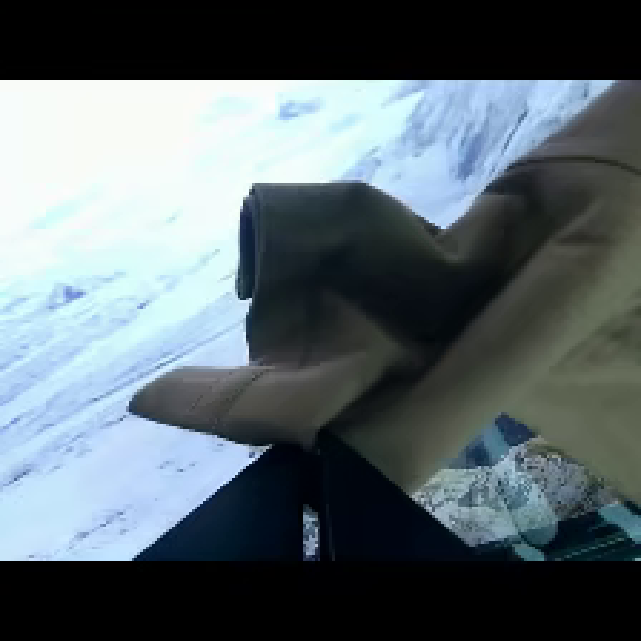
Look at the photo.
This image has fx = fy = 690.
<question>Compute the depth of the surface at (118, 296) in camera coordinates.
A) 23.8 centimetres B) 147.3 centimetres C) 80.2 centimetres D) 43.7 centimetres</question>
<answer>A)</answer>
<question>Please report the distance between the lens and the surface at (147, 476).
A) 30.1 centimetres B) 13.7 centimetres C) 6.2 centimetres</question>
<answer>A)</answer>
<question>What distance separates the surface at (50, 330) from the camera?
A) 23.4 centimetres B) 11.2 centimetres</question>
<answer>A)</answer>
<question>What is the direct line distance between the surface at (147, 476) and the surface at (187, 301)?
A) 5.1 centimetres B) 9.3 centimetres</question>
<answer>B)</answer>
<question>Could you check if the surface at (104, 267) is closer to the camera than 10 centimetres?
A) No B) Yes</question>
<answer>A)</answer>
<question>Give me the range from the camera to the surface at (187, 301).
A) 25.2 centimetres B) 14.7 centimetres</question>
<answer>A)</answer>
